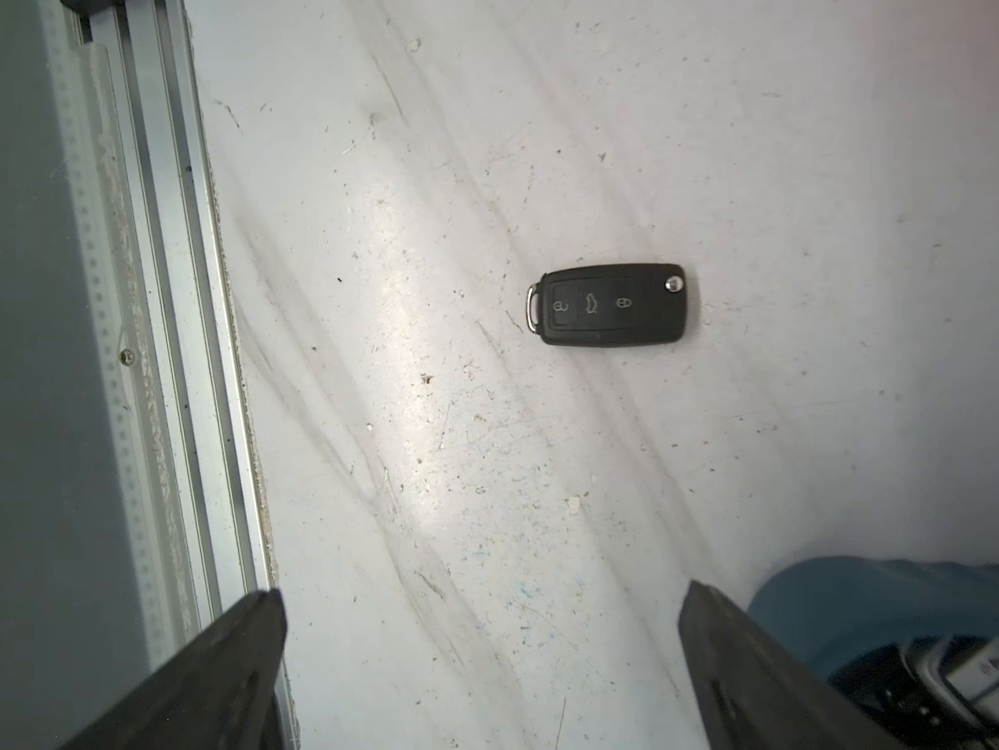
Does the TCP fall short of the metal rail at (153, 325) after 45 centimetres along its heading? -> no
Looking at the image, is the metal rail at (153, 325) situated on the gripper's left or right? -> Looks like left.
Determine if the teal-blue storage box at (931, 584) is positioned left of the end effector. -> no
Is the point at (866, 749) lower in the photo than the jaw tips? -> Yes.
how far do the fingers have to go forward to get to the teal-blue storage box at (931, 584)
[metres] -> About 0.041 metres along the axis.
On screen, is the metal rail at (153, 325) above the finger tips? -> Yes.
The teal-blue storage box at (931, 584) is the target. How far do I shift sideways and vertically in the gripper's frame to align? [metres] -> The gripper should go 0.160 metres right and 0.040 metres down.
